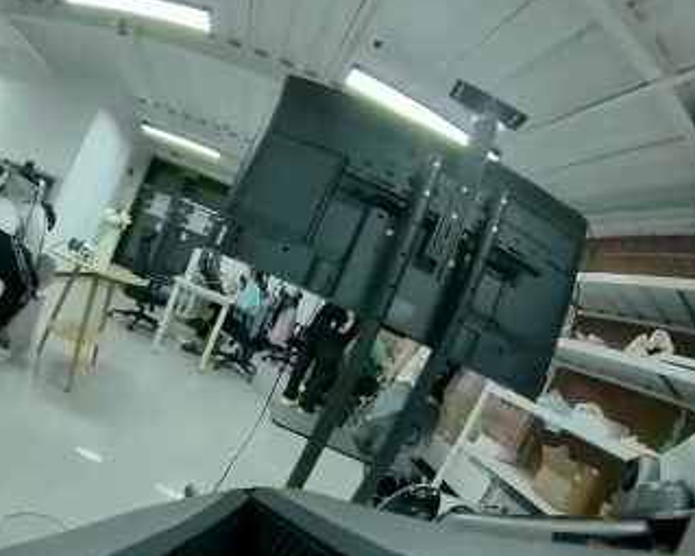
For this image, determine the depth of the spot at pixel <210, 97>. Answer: roughly 3484 mm
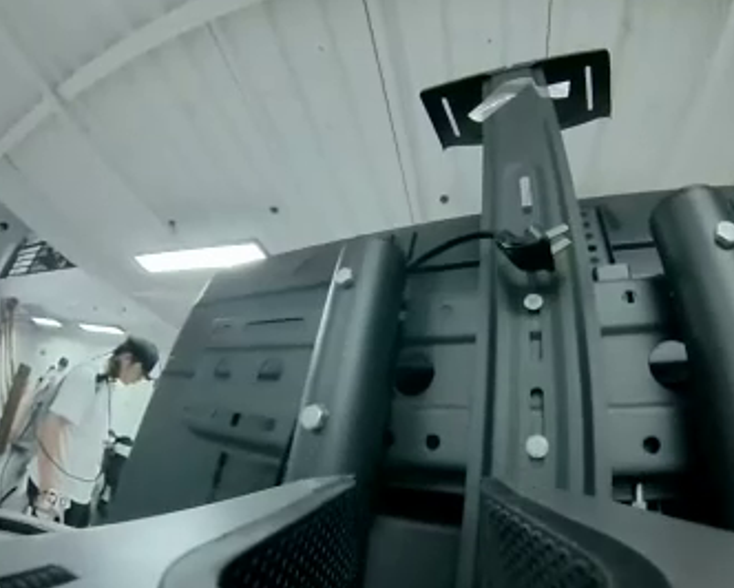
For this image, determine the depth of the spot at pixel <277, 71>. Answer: roughly 1470 mm
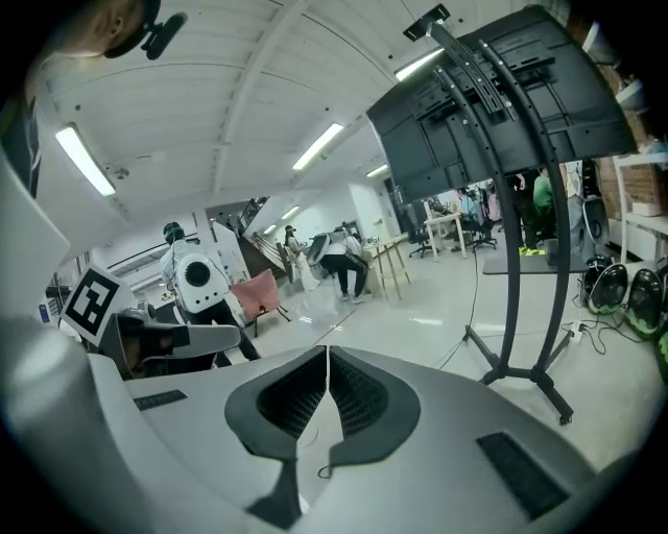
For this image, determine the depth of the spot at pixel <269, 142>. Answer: roughly 2130 mm
